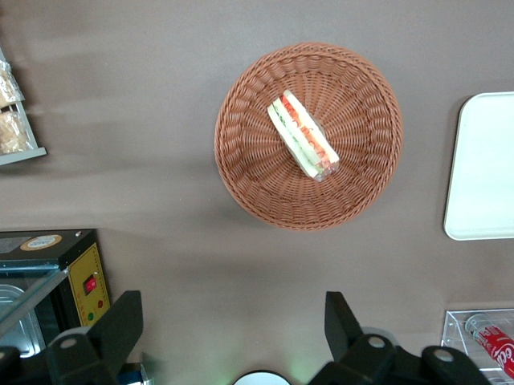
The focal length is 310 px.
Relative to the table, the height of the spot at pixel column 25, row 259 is 0.126 m.
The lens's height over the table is 0.545 m.
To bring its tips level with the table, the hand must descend 0.405 m.
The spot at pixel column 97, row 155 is 0.000 m above the table.
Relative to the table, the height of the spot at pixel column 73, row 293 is 0.118 m.
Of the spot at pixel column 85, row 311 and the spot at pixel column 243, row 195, the spot at pixel column 85, row 311 is higher.
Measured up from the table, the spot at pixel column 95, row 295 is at 0.061 m.
